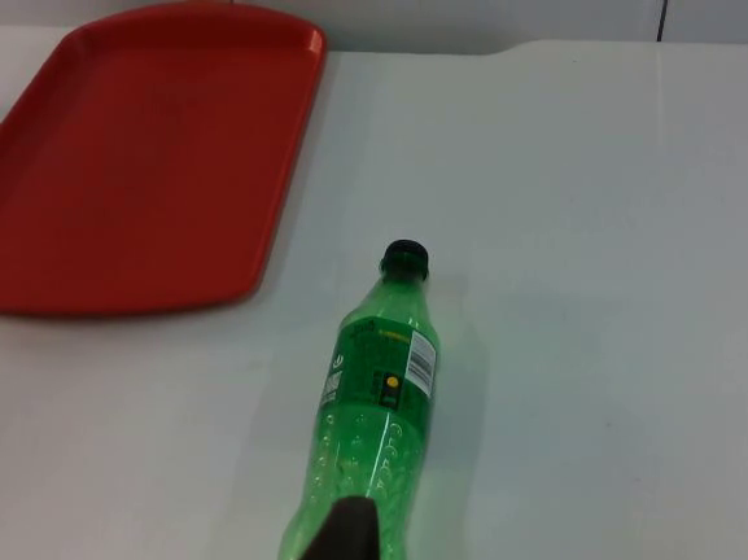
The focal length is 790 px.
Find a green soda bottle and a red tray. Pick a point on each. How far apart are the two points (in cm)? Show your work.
Green soda bottle: pixel (372, 415), depth ≈ 40.1 cm
Red tray: pixel (151, 139), depth ≈ 66.2 cm
Difference in the image plane ≈ 28.4 cm
Depth difference = 66.2 - 40.1 = 26.1 cm
Total distance = √(difference in the image plane² + depth difference²) = √(28.4² + 26.1²) = 38.6 cm
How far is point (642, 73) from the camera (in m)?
0.689
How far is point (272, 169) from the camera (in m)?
0.628
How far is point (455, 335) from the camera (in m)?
0.510
